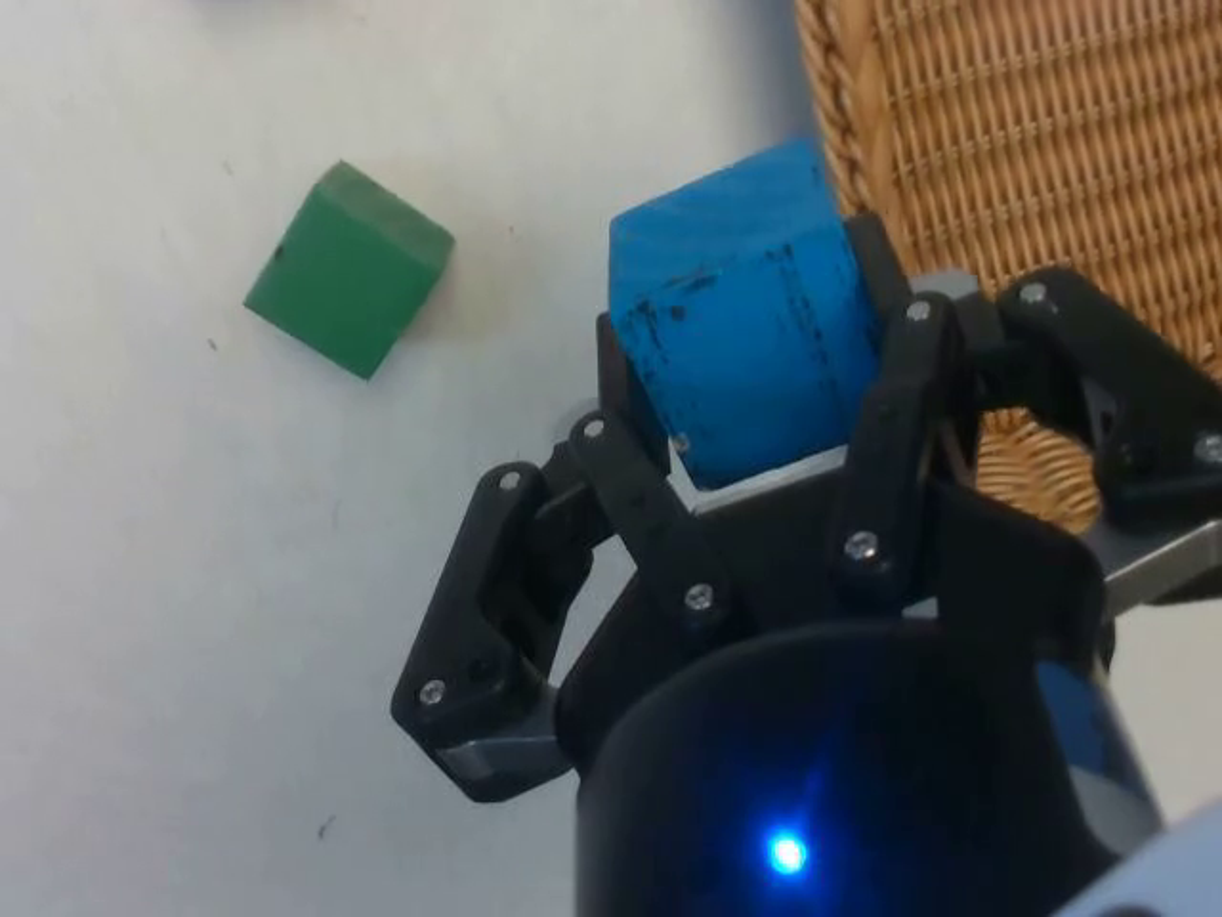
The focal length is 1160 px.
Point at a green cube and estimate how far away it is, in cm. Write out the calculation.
Location: (358, 262)
Opposite edges: (308, 343), (396, 200)
Size in the image = √((396 − 308)² + (343 − 200)²) = 168 px
Real size ≈ 6.1 cm
Depth = focal length × real size / size in the image = 1160 × 6.1 / 168 = 42.1 cm
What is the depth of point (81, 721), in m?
0.536
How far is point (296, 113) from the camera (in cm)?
41.9
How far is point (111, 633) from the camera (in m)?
0.515
